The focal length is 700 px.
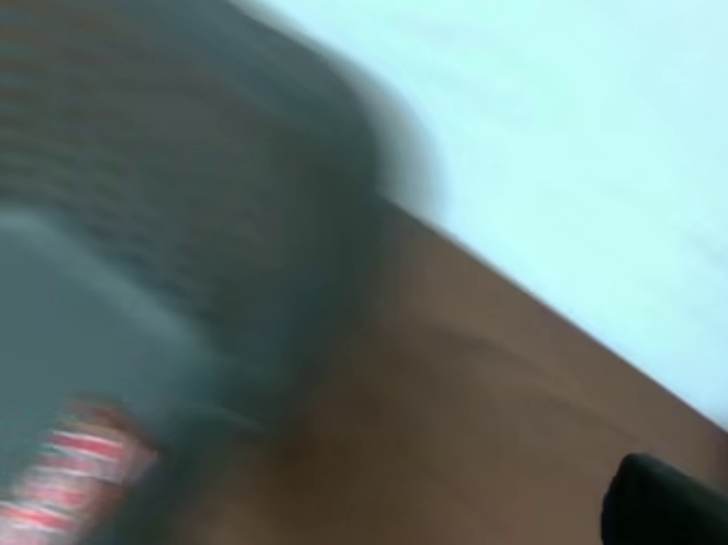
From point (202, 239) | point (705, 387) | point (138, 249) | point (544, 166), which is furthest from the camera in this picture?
point (705, 387)

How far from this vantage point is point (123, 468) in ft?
1.40

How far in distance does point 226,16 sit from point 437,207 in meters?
0.36

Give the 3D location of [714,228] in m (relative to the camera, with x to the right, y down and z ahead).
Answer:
(0.246, -0.032, 0.535)

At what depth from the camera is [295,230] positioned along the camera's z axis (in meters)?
0.39

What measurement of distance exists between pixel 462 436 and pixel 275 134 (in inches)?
12.15

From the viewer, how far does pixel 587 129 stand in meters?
0.53

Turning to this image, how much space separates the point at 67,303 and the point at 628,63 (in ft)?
1.37

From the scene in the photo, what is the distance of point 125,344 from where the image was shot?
469 millimetres

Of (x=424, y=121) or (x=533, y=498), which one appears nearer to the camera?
(x=533, y=498)

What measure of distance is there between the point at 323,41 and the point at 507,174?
0.20 metres

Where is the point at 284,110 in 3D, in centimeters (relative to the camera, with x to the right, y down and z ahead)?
(-4.1, -8.2, 34.6)

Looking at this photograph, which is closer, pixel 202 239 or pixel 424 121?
pixel 202 239

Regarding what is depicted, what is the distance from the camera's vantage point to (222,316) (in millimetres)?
479

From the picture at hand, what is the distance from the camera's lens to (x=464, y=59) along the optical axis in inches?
21.54

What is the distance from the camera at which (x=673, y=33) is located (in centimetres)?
46.5

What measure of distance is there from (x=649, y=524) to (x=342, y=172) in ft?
0.89

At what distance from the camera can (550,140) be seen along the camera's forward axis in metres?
0.55

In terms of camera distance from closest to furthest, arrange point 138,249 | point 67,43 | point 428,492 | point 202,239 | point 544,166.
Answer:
point 67,43 → point 202,239 → point 138,249 → point 428,492 → point 544,166

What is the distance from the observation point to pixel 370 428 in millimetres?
537

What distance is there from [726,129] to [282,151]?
30.5 centimetres

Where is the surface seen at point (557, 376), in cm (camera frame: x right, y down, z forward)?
(15.9, 8.7, 61.9)

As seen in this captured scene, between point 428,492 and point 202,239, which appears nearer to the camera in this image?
point 202,239
